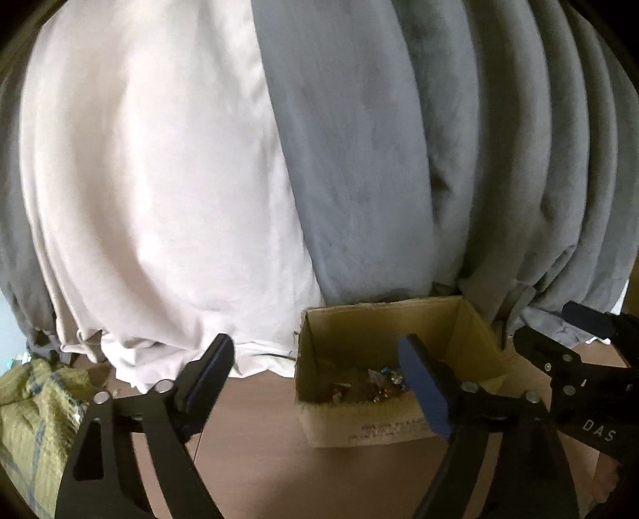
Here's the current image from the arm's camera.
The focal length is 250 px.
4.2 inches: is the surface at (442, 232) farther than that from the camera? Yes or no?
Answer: yes
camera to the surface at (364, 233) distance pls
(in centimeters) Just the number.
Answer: 28.8
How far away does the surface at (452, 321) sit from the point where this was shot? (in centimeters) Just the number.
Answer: 32.6
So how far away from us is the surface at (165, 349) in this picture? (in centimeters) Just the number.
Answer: 40.1
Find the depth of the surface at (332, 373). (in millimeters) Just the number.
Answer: 388
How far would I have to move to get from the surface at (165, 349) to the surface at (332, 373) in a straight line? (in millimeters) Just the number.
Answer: 325
